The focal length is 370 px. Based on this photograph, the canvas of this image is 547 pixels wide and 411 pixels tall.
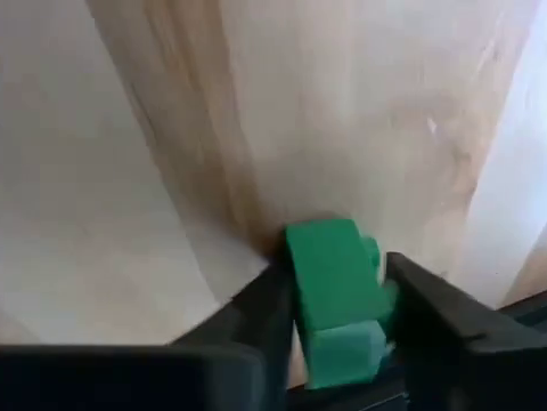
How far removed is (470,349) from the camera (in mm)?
57

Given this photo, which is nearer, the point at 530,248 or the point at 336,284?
the point at 336,284

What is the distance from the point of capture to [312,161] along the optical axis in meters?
0.097

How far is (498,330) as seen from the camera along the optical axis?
0.060m

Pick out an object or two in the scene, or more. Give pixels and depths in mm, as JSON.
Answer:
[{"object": "green block", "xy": [332, 290], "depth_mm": 88}]

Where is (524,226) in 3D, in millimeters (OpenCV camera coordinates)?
(104, 9, 145)

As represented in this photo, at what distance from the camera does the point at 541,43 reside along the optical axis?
0.296 ft

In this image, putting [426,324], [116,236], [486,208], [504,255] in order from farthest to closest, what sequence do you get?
1. [504,255]
2. [486,208]
3. [116,236]
4. [426,324]

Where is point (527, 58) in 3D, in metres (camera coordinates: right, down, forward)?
(0.067, -0.039, 0.092)

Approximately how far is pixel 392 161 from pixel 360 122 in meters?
0.019

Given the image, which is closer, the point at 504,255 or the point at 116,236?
the point at 116,236

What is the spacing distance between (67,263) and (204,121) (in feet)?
0.171

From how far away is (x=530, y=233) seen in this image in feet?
0.493

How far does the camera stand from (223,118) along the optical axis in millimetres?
82

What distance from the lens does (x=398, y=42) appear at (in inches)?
3.17

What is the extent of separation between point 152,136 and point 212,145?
0.013 m

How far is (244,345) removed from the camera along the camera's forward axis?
0.195 feet
